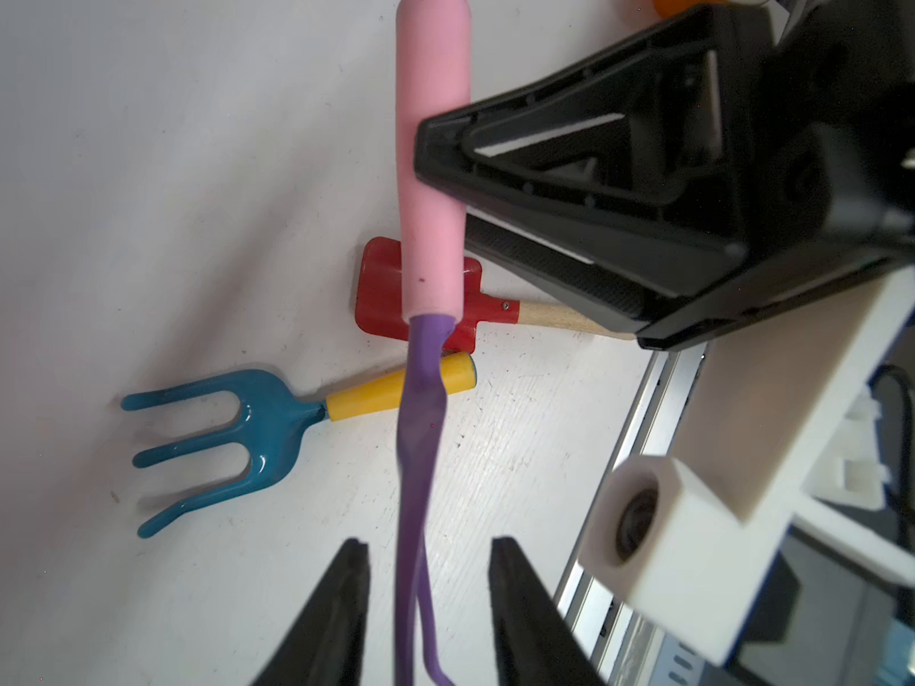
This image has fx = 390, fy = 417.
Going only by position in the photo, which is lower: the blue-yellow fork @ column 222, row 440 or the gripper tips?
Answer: The gripper tips
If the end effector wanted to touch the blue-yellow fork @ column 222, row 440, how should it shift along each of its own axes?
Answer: 132 millimetres to the left / 77 millimetres down / 127 millimetres forward
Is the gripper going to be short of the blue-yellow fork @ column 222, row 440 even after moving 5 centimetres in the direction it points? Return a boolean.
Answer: True
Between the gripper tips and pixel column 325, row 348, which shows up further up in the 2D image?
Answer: Pixel column 325, row 348
